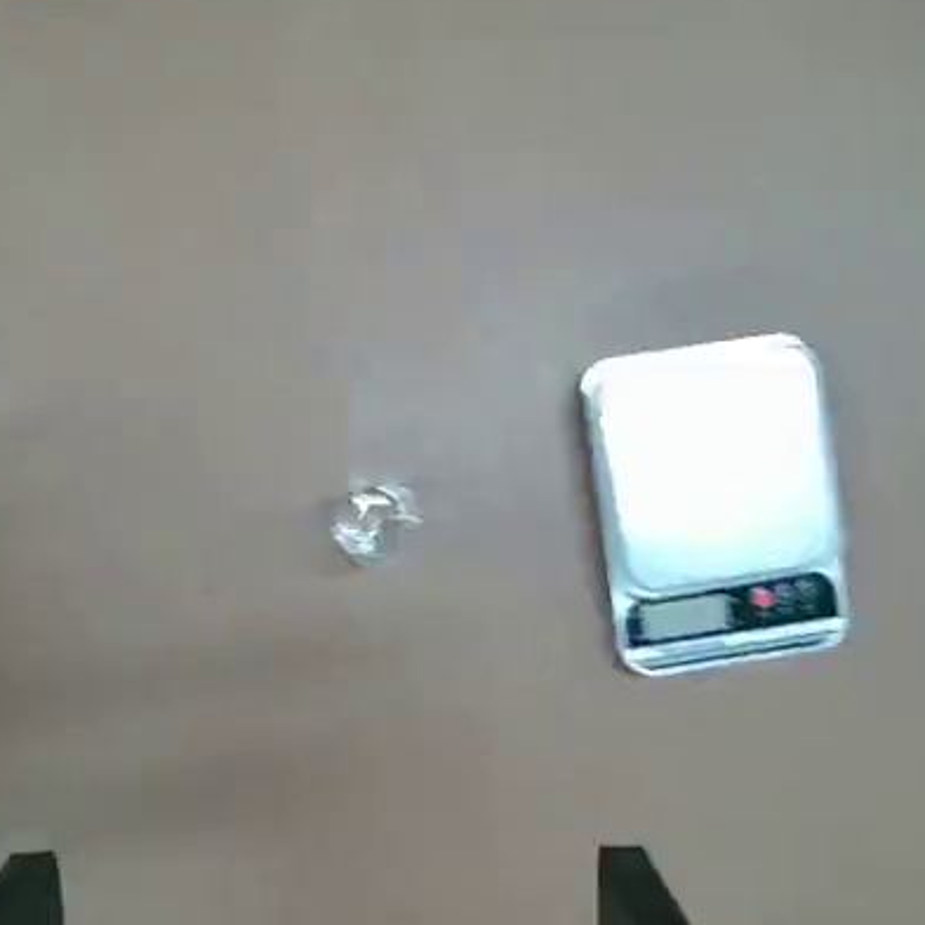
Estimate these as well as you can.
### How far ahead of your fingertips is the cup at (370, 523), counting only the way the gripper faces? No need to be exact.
44 centimeters

